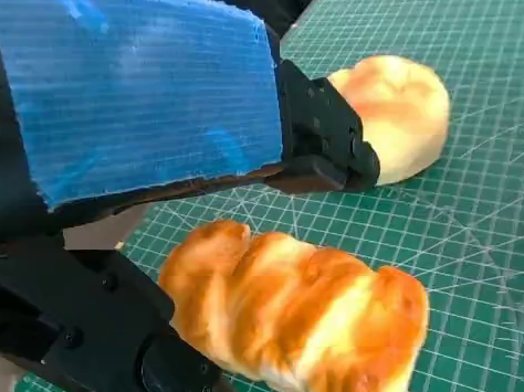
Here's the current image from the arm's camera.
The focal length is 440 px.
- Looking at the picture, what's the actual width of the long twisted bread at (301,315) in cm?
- 5.7 cm.
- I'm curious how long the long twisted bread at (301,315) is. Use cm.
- 10.5 cm.
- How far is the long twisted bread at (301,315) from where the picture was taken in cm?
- 15.2 cm.
